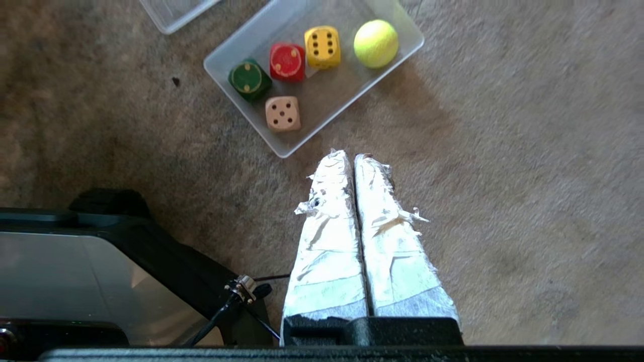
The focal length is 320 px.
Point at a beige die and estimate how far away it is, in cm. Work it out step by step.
Location: (282, 113)
Edges: (280, 96), (284, 131)
Apparent span = √((284 - 280)² + (131 - 96)²) = 35 px
True span ≈ 5.3 cm
Depth = focal length × true span / apparent span = 320 × 5.3 / 35 = 48.5 cm
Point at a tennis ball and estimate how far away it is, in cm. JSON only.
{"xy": [376, 43], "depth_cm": 46.7}
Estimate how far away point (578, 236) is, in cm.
57.8
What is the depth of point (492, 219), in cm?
56.7
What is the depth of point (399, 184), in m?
0.553
